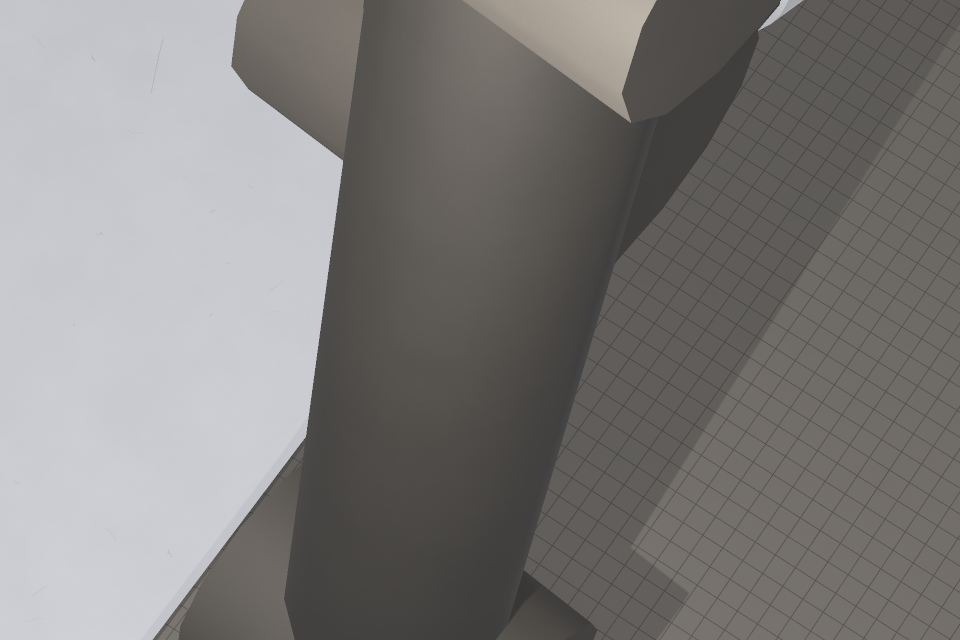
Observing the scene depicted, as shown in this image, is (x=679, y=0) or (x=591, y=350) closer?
(x=679, y=0)

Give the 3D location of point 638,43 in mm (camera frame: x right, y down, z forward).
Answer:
(29, -51, 535)

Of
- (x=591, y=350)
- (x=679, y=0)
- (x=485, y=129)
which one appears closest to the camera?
(x=679, y=0)

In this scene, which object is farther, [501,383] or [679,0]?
[501,383]

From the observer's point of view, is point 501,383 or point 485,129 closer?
point 485,129

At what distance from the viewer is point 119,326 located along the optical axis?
210.0 centimetres

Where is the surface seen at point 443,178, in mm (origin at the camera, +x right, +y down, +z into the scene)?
(-8, -31, 635)

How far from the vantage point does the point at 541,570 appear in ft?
3.596

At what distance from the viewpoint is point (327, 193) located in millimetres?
2142

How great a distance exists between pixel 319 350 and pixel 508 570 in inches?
4.20

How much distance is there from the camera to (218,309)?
2105mm

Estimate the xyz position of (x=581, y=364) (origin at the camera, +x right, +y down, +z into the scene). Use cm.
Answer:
(2.6, 1.1, 74.1)

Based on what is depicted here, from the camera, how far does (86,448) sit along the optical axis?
2063 millimetres

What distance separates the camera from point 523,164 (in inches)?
24.59

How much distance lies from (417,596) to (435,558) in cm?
2.4

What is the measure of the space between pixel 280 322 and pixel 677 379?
1000mm

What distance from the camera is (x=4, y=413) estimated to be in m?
2.073

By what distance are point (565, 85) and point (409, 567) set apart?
0.757 ft

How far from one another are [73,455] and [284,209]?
0.240 m

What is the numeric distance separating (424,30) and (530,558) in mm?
522

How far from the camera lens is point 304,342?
2096mm

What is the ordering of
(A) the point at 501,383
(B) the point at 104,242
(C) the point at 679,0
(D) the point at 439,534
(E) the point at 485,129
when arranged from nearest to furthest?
(C) the point at 679,0 < (E) the point at 485,129 < (A) the point at 501,383 < (D) the point at 439,534 < (B) the point at 104,242

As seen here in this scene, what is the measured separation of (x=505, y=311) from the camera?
0.679m
